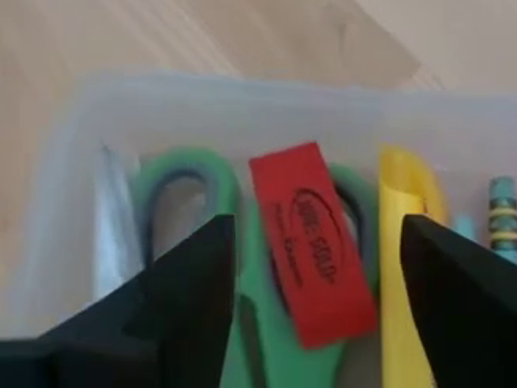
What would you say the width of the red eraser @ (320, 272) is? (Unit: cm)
2.0
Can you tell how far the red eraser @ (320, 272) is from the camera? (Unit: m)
0.126
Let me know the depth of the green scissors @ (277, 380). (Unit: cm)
12.4
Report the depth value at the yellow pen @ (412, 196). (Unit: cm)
12.9
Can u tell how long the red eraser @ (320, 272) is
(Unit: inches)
1.9
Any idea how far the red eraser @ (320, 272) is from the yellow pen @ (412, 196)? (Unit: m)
0.030
